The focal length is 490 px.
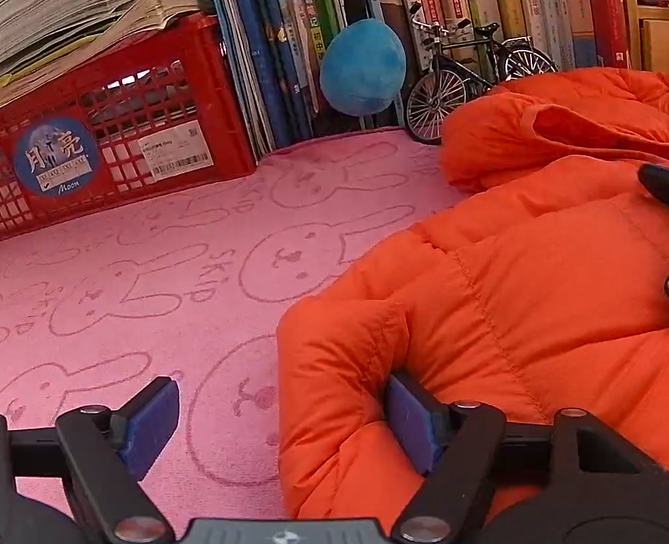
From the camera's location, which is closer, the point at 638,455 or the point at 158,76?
the point at 638,455

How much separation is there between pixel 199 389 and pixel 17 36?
314 mm

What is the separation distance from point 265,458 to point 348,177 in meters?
0.23

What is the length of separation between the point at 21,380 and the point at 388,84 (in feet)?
1.05

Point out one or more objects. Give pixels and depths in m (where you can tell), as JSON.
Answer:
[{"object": "toy bicycle", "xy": [469, 71]}, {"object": "red crate", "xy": [79, 149], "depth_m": 0.388}, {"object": "pink rabbit-print mat", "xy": [79, 305], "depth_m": 0.276}]

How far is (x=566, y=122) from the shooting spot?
0.21 metres

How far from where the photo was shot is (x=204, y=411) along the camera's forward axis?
0.18 meters

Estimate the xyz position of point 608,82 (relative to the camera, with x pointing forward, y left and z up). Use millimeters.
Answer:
(324, -224, 150)

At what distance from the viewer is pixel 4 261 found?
1.229 feet

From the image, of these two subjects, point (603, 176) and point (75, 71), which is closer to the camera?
point (603, 176)

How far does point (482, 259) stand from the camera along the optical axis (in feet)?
0.54

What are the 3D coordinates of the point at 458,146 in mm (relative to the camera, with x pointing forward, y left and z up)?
(258, -70, 69)

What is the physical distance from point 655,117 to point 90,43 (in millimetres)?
379

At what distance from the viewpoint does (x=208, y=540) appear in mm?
56

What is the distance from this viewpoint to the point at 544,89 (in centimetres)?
32.3

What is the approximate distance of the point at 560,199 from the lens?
18.0cm

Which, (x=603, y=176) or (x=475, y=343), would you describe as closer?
(x=475, y=343)

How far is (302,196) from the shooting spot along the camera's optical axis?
1.092 feet
